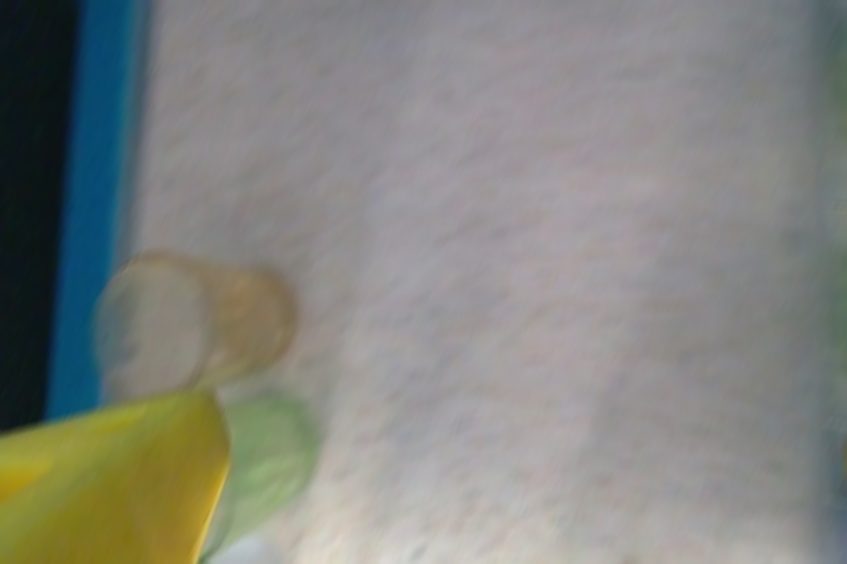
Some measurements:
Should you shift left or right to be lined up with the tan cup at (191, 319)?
left

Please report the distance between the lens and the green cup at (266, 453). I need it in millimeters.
345 millimeters

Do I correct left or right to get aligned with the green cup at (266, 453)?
left

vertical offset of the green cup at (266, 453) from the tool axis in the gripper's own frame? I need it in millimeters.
down: 209 millimeters

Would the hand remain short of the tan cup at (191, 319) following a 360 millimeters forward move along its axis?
no

